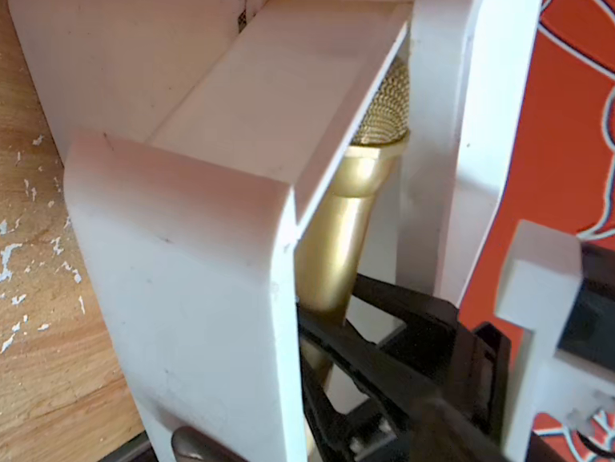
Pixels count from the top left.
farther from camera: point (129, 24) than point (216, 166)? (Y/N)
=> Y.
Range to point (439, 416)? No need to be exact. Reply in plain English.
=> 11 cm.
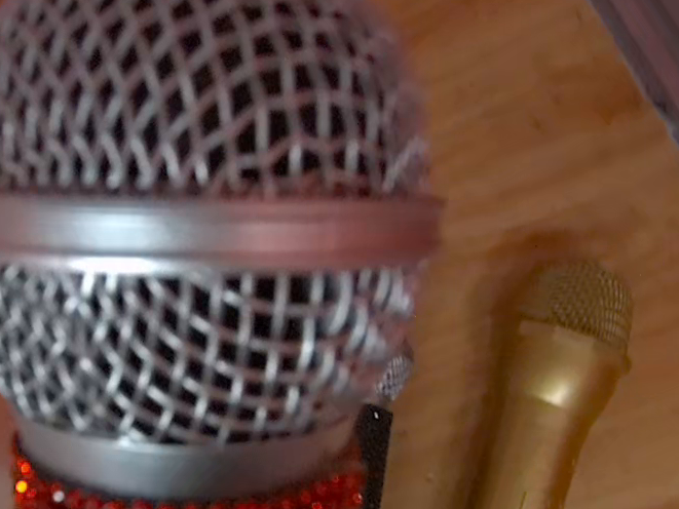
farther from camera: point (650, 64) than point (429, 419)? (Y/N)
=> Y.
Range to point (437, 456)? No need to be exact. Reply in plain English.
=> 32 cm.
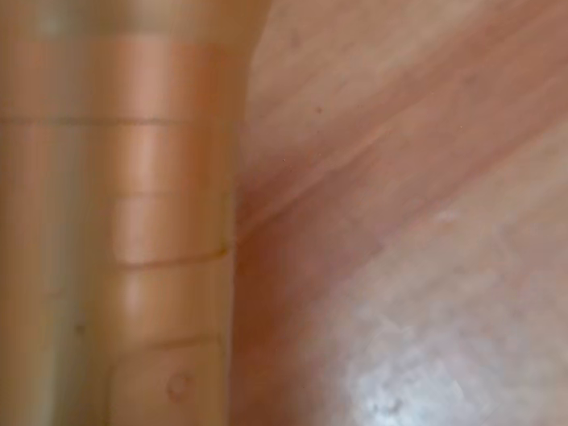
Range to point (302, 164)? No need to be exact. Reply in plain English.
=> 10 cm.
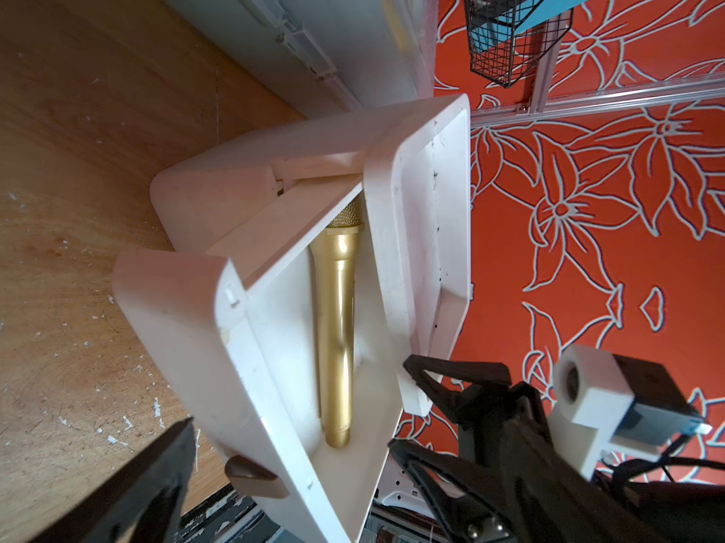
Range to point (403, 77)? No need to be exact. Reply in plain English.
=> 41 cm.
